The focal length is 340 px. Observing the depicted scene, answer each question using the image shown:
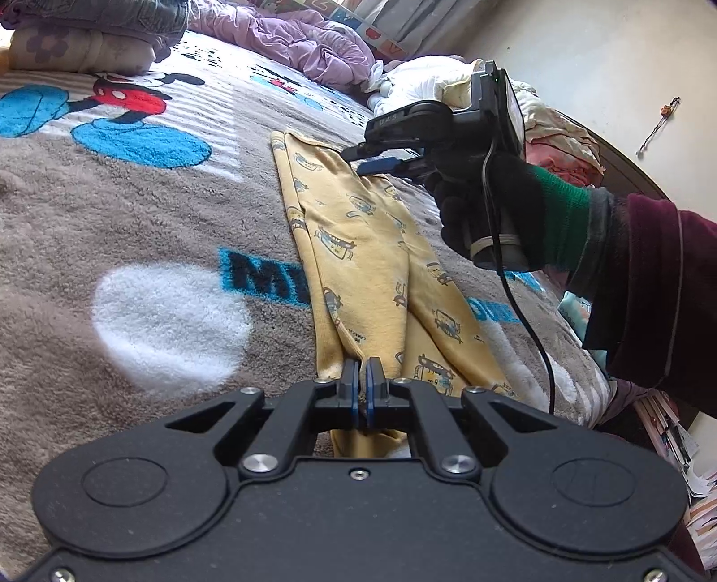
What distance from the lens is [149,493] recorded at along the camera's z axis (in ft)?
0.142

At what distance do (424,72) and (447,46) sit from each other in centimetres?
92.2

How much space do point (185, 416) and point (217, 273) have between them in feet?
0.302

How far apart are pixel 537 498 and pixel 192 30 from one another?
4.716 ft

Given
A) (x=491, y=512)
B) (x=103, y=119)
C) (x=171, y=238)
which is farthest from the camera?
(x=103, y=119)

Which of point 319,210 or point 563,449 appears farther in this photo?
point 319,210

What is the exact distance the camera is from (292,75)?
3.101 ft

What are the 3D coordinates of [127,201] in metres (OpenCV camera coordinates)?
(-0.124, -0.046, 0.142)

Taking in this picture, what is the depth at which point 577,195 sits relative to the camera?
20.9 centimetres

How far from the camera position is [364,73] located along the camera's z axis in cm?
127.5

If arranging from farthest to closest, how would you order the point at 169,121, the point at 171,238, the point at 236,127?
1. the point at 236,127
2. the point at 169,121
3. the point at 171,238

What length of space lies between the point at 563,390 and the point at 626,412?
597mm

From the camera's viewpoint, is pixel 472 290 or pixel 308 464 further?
pixel 472 290

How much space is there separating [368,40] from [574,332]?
1.764 meters

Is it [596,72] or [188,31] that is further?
[596,72]

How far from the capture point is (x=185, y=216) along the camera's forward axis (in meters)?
0.166

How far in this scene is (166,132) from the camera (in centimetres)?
21.4

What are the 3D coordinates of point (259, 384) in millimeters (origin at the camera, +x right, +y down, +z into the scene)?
(-40, 38, 125)

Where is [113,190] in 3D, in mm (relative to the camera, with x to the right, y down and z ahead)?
(-135, -53, 139)

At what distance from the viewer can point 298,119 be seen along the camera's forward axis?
46.3 cm

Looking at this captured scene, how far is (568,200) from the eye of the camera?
0.210 metres

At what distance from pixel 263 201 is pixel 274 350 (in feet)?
0.416

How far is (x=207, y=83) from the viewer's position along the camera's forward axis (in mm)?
373
